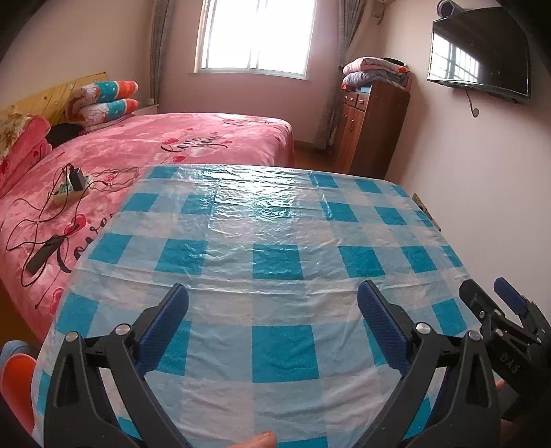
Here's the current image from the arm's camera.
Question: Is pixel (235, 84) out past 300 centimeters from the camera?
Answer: no

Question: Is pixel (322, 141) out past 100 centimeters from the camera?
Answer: yes

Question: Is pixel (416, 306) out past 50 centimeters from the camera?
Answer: no

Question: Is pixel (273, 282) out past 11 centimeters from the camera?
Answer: yes

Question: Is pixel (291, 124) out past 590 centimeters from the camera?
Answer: no

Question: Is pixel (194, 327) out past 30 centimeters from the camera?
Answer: no

